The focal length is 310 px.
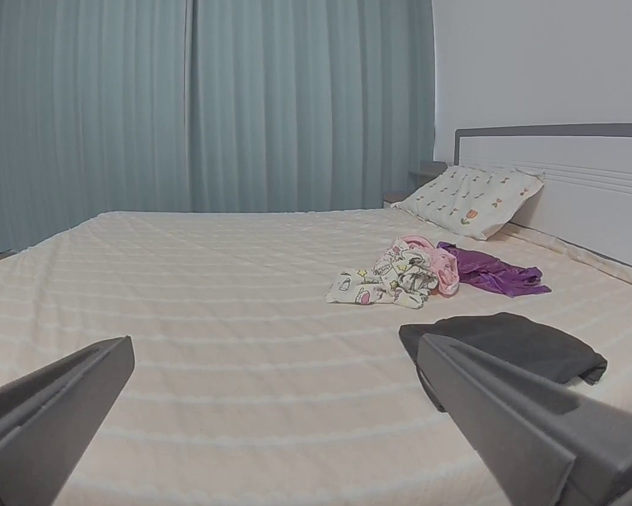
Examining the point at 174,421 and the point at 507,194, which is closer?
the point at 174,421

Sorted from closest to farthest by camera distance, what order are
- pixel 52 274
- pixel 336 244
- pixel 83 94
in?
pixel 52 274 < pixel 336 244 < pixel 83 94

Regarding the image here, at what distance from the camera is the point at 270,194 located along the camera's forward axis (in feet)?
6.394

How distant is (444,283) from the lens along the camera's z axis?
76.7 cm

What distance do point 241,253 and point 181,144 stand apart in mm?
1119

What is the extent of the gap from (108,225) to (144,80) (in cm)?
100.9

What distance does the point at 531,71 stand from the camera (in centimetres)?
107.7

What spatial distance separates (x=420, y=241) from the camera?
35.35 inches

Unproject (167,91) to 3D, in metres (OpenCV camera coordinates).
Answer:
(-0.916, -0.975, 1.616)

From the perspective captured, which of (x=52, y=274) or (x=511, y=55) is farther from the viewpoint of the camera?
(x=511, y=55)

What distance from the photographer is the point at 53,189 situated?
168.7cm

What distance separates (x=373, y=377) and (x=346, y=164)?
1.653m

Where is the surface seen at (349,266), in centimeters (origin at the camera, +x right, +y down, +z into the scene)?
(10.1, 4.2, 96.0)

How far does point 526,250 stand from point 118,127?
2248 mm

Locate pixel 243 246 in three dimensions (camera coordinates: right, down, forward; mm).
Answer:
(-259, -21, 1107)

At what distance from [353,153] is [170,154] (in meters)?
1.173

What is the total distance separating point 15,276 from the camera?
0.652 metres

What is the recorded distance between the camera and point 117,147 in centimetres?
168.2

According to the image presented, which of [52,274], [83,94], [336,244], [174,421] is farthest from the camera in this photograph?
[83,94]

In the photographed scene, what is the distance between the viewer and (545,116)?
1070 mm

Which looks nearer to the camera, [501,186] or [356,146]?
[501,186]

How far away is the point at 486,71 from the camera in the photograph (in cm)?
135.7

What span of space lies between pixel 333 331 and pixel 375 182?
5.216 ft
